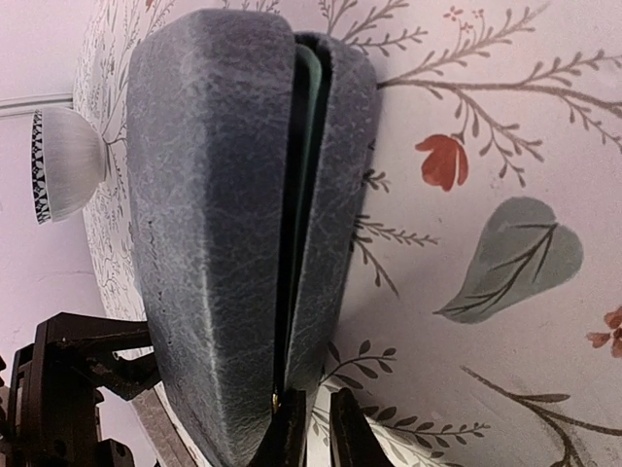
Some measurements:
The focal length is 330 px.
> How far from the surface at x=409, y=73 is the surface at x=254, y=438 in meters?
~0.108 m.
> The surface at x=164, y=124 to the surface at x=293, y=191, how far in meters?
~0.032 m.
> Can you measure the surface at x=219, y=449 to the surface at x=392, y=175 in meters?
~0.103 m.
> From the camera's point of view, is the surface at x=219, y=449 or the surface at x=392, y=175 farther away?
The surface at x=219, y=449.
